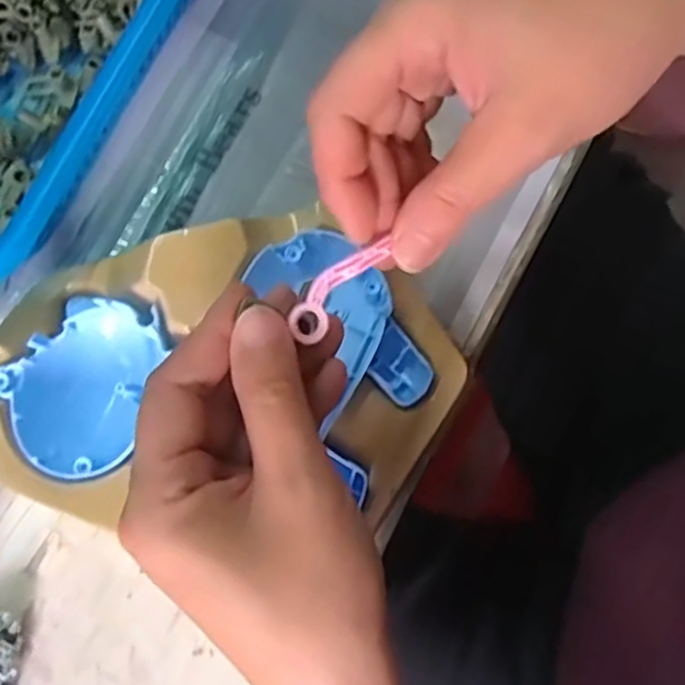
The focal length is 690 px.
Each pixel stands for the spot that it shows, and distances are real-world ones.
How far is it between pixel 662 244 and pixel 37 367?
1.436 ft

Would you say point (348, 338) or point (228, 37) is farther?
point (228, 37)

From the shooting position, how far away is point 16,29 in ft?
1.110

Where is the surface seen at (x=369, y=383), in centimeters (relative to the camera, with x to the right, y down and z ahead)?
(1.1, 1.7, 29.1)

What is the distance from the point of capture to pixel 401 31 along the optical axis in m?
0.194

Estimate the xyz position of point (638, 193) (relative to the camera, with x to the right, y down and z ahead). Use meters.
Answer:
(0.215, -0.109, 0.506)

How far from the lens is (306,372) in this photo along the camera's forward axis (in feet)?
0.754

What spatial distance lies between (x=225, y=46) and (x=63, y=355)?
0.186 metres

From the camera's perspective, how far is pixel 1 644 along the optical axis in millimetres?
290

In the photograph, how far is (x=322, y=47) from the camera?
14.16 inches

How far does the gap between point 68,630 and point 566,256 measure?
43.1cm

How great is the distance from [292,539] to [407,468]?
0.110 metres

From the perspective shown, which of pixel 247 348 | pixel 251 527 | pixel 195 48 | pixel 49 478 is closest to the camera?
pixel 251 527

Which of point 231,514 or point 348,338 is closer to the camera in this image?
point 231,514

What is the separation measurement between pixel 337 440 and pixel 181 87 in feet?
0.670

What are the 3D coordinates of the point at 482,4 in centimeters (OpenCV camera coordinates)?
(3.9, -9.5, 19.3)

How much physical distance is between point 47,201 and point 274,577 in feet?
0.712

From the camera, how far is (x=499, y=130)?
0.207 meters

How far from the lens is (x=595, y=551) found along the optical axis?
1.141ft

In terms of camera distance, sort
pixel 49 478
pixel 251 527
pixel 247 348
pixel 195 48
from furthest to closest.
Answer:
pixel 195 48 → pixel 49 478 → pixel 247 348 → pixel 251 527

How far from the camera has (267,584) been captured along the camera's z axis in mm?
185

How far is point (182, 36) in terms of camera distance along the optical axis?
0.358 metres

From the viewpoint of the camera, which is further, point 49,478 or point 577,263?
point 577,263
